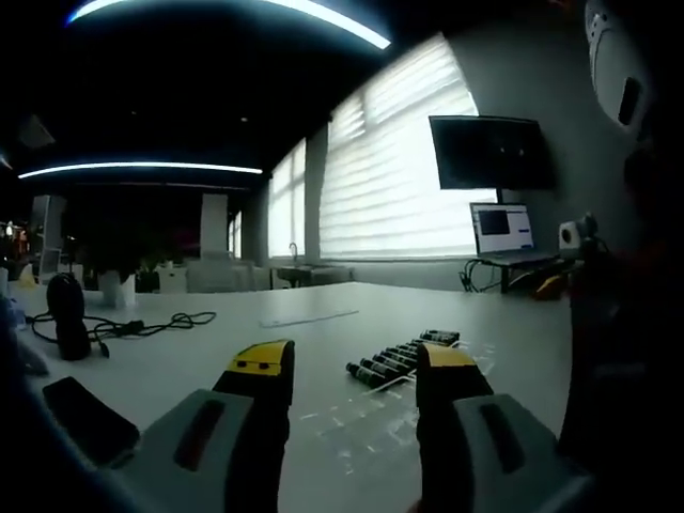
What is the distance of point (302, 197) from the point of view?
10.339 ft

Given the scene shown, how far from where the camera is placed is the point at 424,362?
92 mm

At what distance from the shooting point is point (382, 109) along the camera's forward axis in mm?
1826

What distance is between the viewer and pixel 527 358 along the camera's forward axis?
22.8 centimetres

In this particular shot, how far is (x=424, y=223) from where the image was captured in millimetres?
1489

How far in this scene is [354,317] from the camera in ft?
1.971

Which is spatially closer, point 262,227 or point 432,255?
point 432,255

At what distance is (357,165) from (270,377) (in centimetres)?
221.1

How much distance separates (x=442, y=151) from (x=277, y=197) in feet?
12.121

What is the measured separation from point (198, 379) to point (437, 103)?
6.204 feet

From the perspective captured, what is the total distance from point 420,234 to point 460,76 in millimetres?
1245

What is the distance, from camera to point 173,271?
254.4cm

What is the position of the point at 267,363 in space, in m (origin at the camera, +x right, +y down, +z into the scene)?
(-0.034, 0.051, 0.084)

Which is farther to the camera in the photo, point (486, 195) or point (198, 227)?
point (198, 227)

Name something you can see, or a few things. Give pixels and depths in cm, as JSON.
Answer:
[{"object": "lit laptop screen", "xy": [504, 227], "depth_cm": 84.4}, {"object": "dark wall monitor", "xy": [492, 152], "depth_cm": 79.3}]

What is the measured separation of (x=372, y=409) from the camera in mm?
197

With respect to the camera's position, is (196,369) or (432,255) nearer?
(196,369)

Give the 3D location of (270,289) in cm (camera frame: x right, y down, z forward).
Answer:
(-102.9, 57.1, 288.1)
